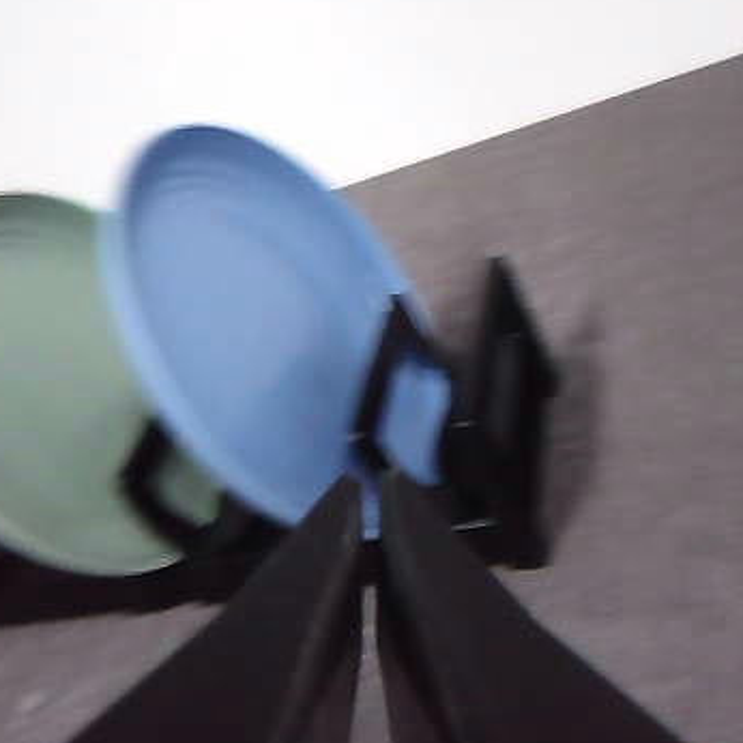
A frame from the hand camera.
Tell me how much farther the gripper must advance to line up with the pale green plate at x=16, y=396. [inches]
Estimated 11.4 inches.
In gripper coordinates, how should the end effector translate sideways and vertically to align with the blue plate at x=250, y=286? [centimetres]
The in-plane displacement from the gripper axis to the blue plate at x=250, y=286 amounts to 5.4 centimetres to the left and 9.7 centimetres down.
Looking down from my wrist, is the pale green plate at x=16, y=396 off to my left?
Yes.
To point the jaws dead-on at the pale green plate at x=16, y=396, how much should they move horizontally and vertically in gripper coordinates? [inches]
The in-plane displacement from the gripper axis to the pale green plate at x=16, y=396 amounts to 6.3 inches to the left and 5.5 inches down.
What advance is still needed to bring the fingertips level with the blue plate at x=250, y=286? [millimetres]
Around 315 millimetres forward.
